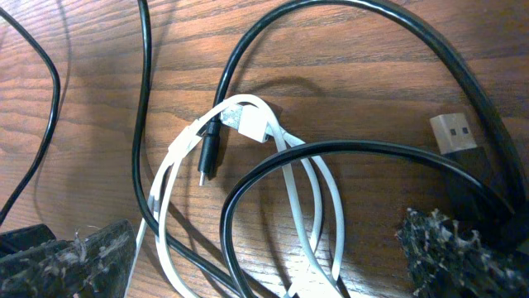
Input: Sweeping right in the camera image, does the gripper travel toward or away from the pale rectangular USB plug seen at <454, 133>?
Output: toward
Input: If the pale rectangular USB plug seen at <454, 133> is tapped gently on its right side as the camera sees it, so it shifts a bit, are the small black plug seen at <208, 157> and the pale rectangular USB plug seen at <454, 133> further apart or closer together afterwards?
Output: closer together
